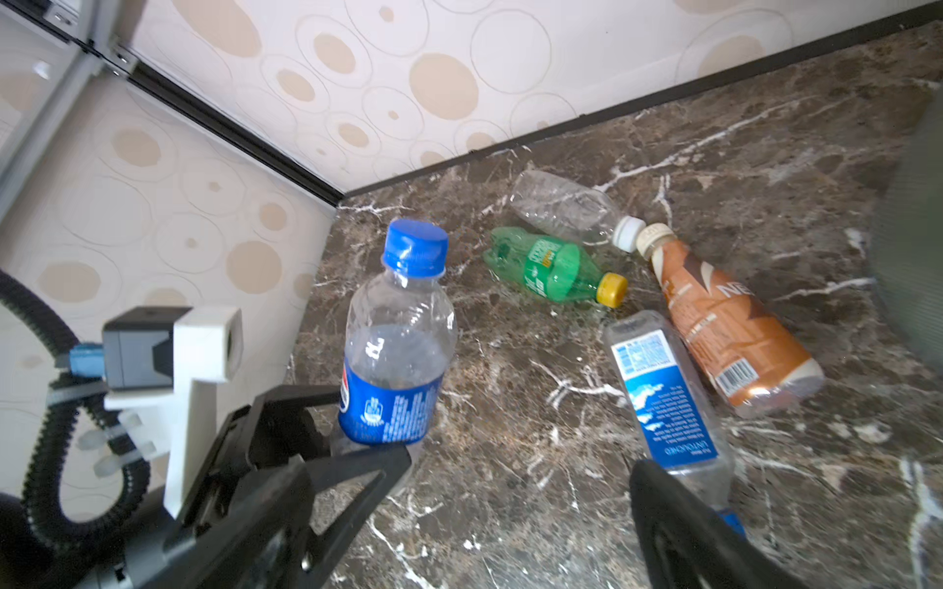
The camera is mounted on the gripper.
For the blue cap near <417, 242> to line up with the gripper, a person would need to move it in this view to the right.
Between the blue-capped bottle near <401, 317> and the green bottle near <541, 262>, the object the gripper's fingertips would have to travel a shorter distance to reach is the blue-capped bottle.
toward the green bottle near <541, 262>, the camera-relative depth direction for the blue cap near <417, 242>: farther
